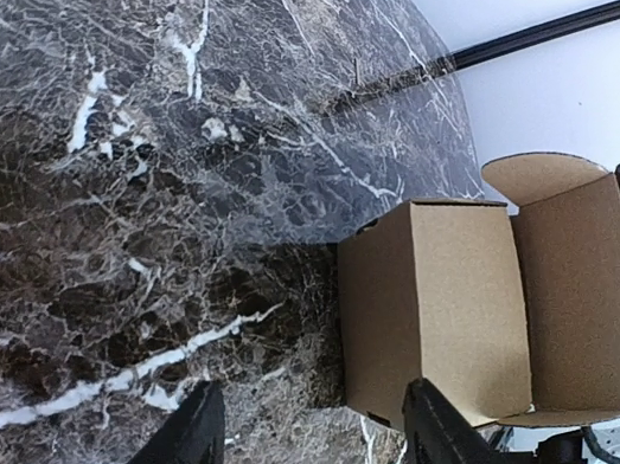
Still short of the box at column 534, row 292 after the jaws advance 20 centimetres straight ahead? (yes/no)

No.

Is the box on the gripper's right or left side?

Right.

